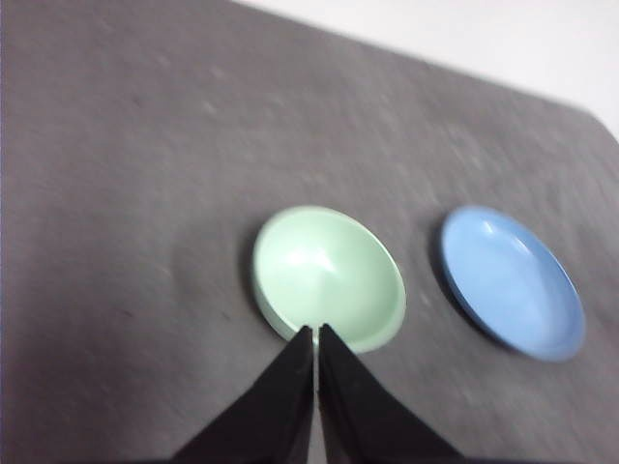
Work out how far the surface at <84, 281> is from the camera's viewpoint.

About 0.331 m

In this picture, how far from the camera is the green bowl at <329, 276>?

About 0.418 m

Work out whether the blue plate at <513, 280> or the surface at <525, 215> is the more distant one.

The surface at <525, 215>

